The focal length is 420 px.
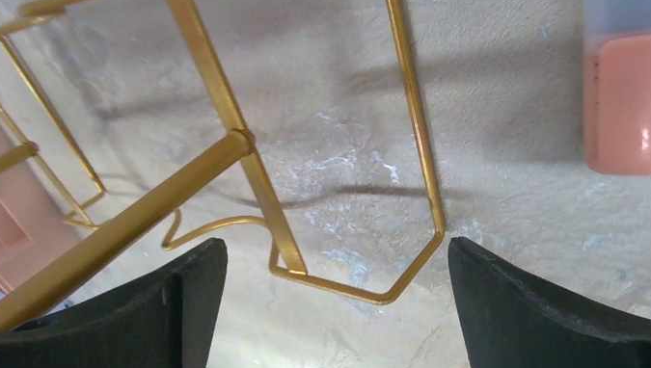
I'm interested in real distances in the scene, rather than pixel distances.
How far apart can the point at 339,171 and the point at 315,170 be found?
0.61 inches

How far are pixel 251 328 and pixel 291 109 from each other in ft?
0.870

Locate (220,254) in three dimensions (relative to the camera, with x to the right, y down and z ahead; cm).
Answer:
(-3.5, 2.4, 14.1)

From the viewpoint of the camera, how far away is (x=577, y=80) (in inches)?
5.22

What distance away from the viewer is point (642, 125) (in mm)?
114

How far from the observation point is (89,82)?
1.009 feet

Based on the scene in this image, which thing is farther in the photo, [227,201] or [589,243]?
[227,201]

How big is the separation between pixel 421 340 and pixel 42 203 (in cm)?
48.3

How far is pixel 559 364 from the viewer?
0.072 meters

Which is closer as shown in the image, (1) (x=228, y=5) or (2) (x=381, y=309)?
(1) (x=228, y=5)

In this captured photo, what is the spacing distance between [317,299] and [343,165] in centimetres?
12.8

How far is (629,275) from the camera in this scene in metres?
0.158

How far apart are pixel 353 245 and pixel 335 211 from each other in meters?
0.025

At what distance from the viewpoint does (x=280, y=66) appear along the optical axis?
7.87 inches

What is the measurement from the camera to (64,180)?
1.497 feet

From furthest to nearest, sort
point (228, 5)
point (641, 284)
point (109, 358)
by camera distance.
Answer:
1. point (228, 5)
2. point (641, 284)
3. point (109, 358)

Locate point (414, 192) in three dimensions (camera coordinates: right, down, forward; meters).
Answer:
(0.042, 0.004, 0.196)

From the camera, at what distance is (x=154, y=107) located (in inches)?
10.98

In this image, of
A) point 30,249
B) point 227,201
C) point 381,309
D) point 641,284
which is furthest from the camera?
point 30,249

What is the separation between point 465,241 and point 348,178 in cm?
8.9

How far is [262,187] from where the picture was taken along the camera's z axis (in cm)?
17.9

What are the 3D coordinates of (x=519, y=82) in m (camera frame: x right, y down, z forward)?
(0.067, -0.035, 0.143)

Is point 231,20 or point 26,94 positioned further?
point 26,94
